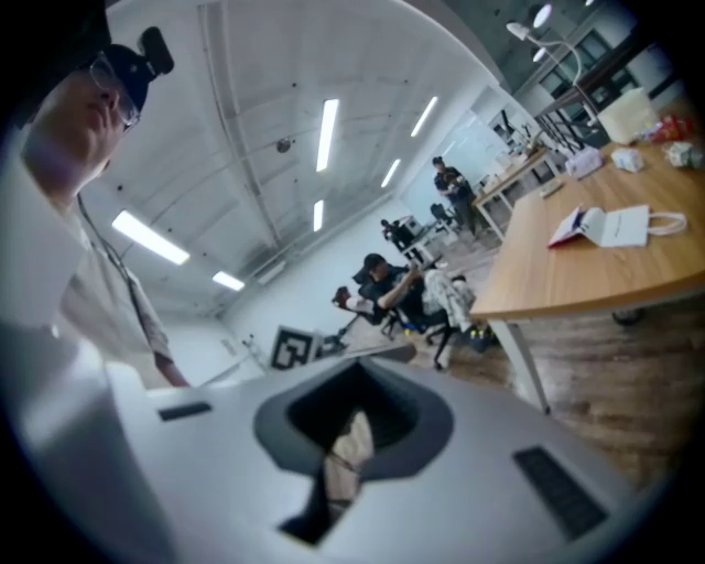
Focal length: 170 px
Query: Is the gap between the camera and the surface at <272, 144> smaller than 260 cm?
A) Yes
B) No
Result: A)
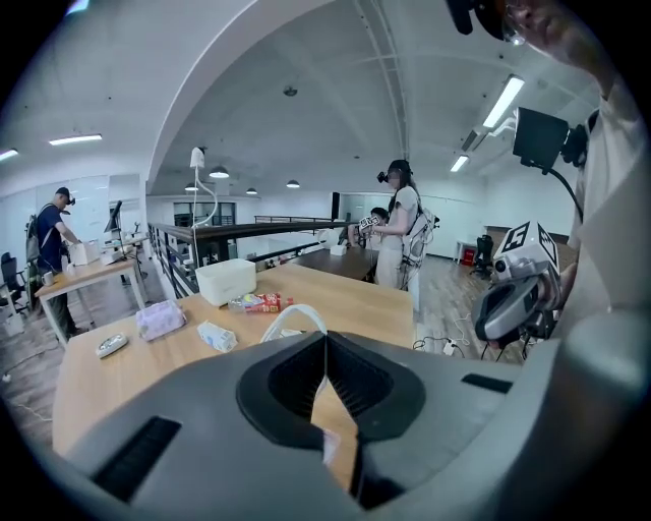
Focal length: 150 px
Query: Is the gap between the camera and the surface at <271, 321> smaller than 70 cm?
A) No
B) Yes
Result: B)
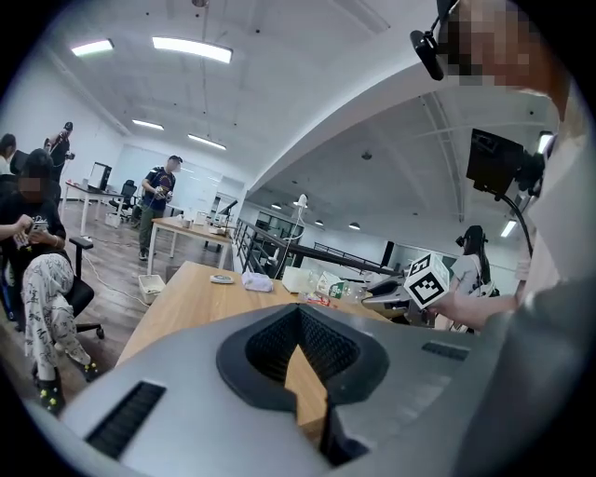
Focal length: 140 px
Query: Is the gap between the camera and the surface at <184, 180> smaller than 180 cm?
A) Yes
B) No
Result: B)
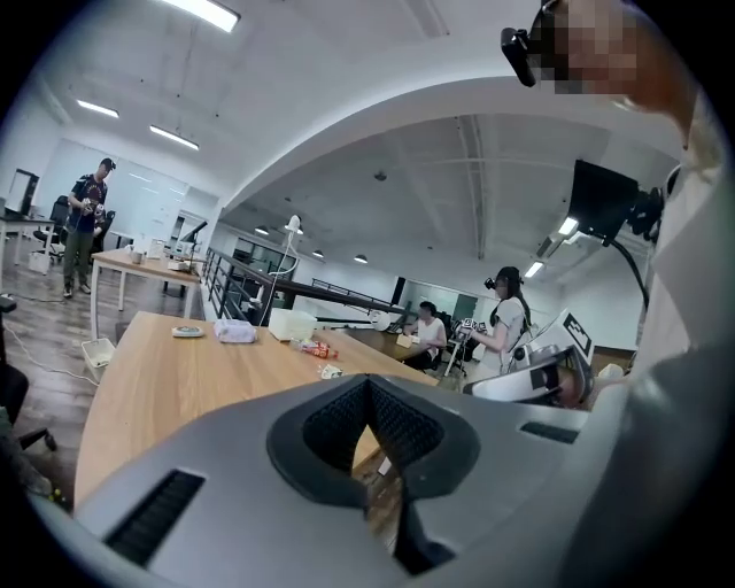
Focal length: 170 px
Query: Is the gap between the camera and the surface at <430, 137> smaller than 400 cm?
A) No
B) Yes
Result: B)
